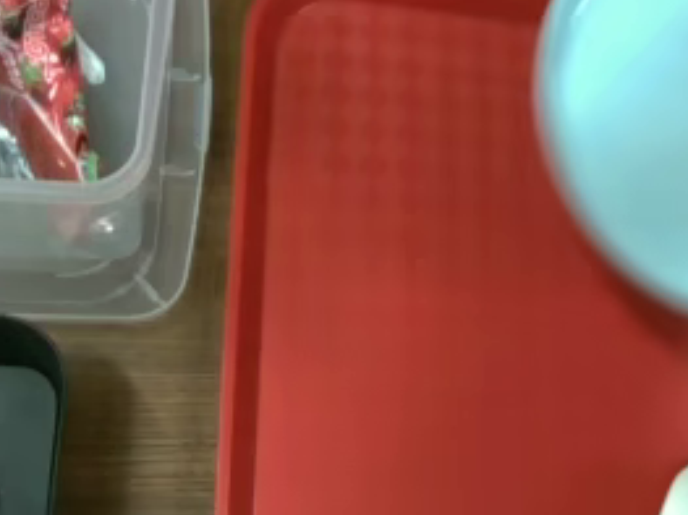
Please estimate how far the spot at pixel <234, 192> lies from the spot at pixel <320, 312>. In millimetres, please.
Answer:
62
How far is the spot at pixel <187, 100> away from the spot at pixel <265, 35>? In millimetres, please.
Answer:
48
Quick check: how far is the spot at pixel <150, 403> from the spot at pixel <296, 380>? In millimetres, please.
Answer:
59
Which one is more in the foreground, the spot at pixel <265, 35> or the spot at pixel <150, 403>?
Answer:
spot at pixel <150, 403>
